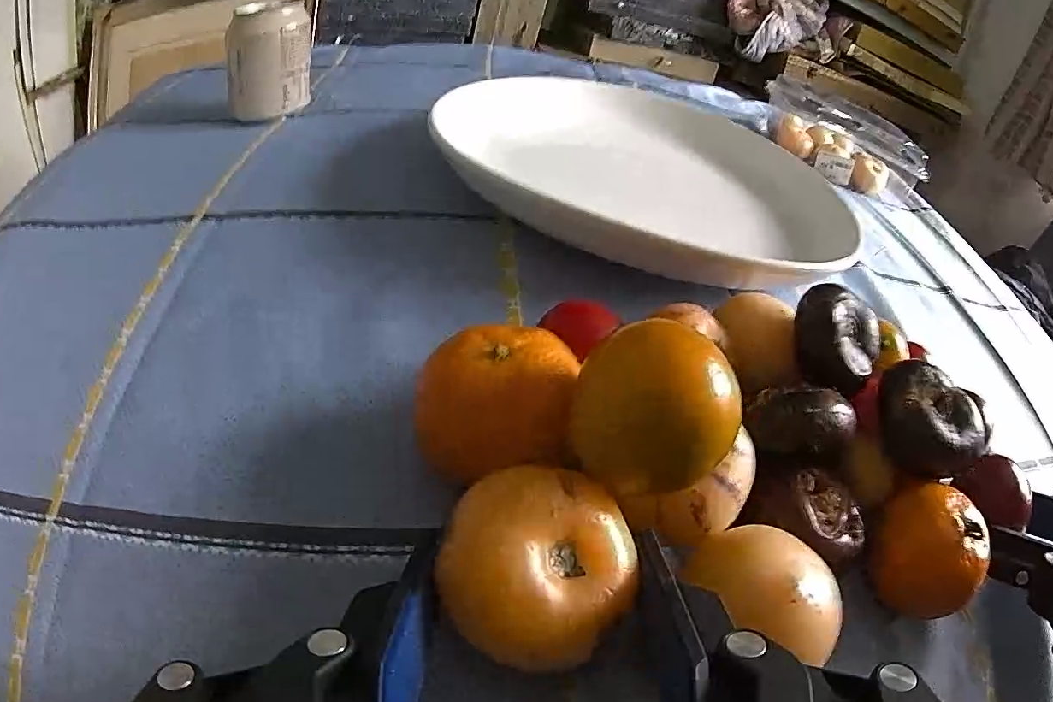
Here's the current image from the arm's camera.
drink can position in the image: (269, 60)
empty white plate (x, y): (647, 179)
